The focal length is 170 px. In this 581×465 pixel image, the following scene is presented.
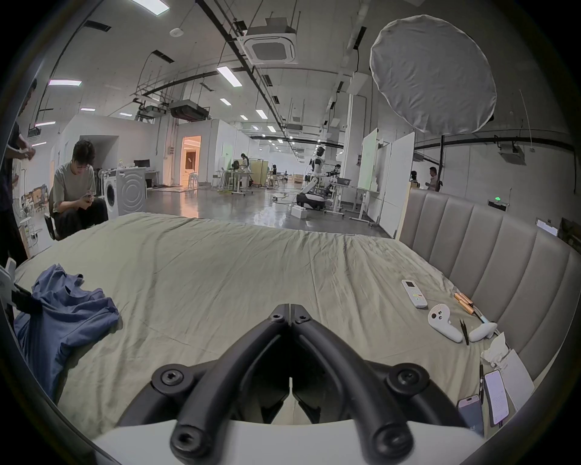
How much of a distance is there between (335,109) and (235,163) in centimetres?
461.7

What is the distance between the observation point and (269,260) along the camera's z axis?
1.973 ft

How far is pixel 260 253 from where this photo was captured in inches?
25.44

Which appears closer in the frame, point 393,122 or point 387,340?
point 387,340

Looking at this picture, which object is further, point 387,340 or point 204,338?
point 387,340

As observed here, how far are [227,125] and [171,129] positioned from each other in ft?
8.150

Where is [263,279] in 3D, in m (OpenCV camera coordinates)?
(-0.081, 0.138, 0.490)

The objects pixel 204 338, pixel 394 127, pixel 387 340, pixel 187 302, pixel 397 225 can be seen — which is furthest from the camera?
pixel 394 127

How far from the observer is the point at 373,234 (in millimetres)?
2877

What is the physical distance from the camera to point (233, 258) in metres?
0.587

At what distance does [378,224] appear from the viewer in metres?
3.298

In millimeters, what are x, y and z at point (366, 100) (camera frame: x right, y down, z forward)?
(2722, -4734, 4531)

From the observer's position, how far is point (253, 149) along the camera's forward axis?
661.4 cm

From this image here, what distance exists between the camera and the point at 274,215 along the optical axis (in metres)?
3.320

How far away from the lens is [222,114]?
604.9 cm

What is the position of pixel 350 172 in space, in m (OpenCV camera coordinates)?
(1.981, -1.995, 5.271)

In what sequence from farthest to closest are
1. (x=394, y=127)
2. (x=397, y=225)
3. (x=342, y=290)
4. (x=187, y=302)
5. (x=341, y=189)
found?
1. (x=394, y=127)
2. (x=341, y=189)
3. (x=397, y=225)
4. (x=342, y=290)
5. (x=187, y=302)

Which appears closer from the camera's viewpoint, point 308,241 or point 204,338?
point 204,338

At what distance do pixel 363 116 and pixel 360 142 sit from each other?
1028 mm

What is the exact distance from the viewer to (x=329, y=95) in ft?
17.279

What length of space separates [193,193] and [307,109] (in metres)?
5.852

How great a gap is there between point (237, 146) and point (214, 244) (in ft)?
23.964

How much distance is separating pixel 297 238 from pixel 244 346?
30.27 inches
